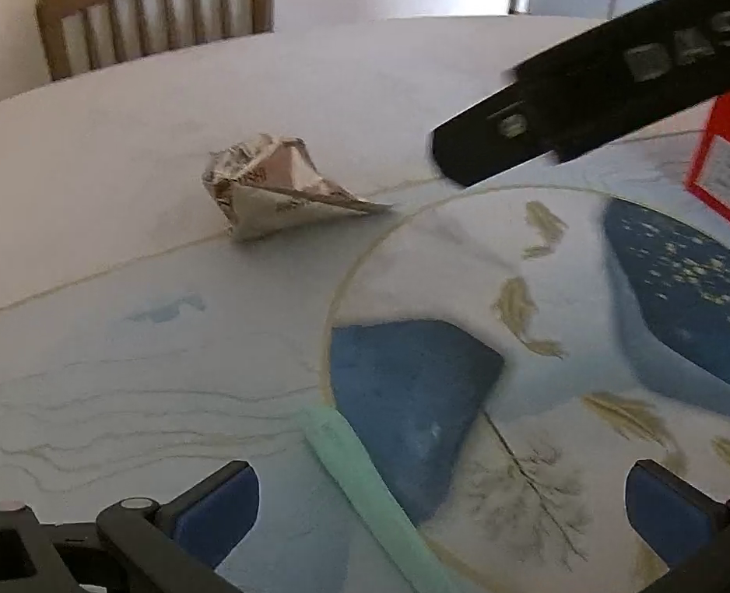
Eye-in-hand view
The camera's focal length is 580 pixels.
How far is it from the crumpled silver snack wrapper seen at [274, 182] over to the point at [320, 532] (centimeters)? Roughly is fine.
The distance is about 14 cm.
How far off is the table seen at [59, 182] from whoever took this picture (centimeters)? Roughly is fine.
It's 32 cm away.
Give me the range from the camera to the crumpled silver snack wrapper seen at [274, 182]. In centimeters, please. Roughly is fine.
It's 24 cm away.
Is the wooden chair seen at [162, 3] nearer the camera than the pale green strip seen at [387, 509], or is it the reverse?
That's the pale green strip.
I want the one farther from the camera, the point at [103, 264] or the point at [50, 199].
The point at [50, 199] is farther.
